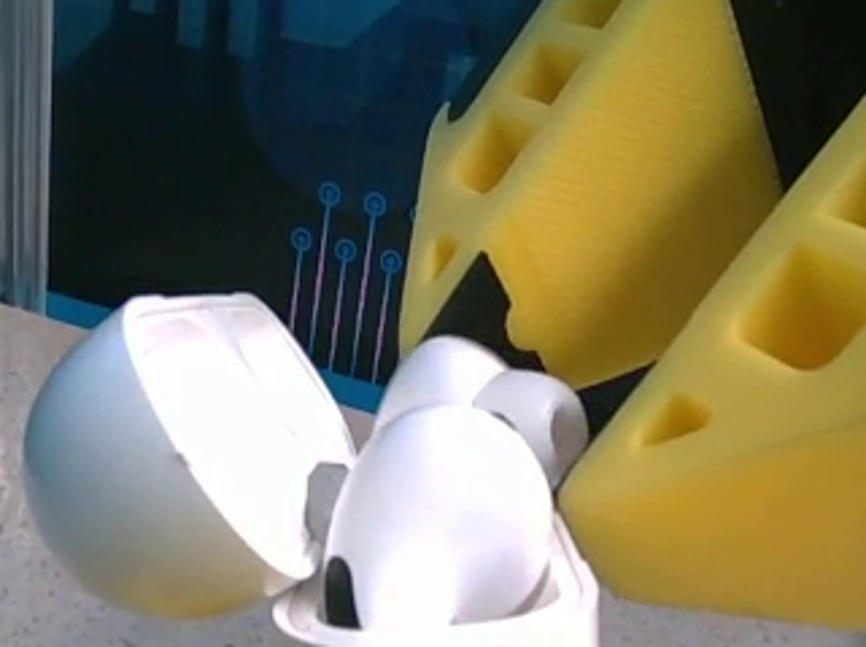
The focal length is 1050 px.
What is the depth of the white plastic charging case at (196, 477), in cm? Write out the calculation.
True size ≈ 2.3 cm
Edges: (95, 332), (277, 593)
Apparent size = √((277 − 95)² + (593 − 332)²) = 318 px
Distance from the camera = focal length × true size / apparent size = 1050 × 2.3 / 318 = 7.6 cm
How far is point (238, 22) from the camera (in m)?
0.76
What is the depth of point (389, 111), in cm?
73.4
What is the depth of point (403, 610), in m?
0.07
